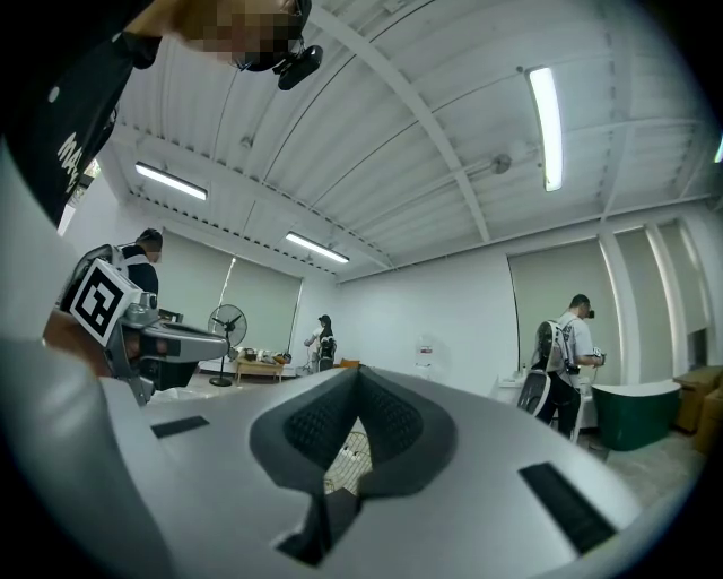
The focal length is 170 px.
What's the depth of pixel x=475, y=183 in this frame in meters? Reply in plain English. I'd estimate 1.51 m.
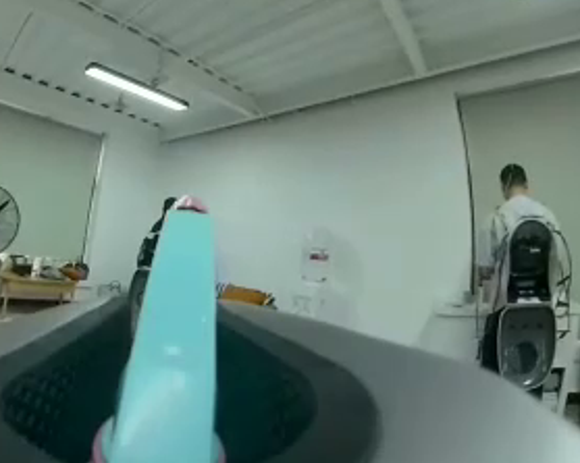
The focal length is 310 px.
What's the depth of pixel x=61, y=40 in this frame in meters? Reply in plain English. I'd estimate 1.98 m.
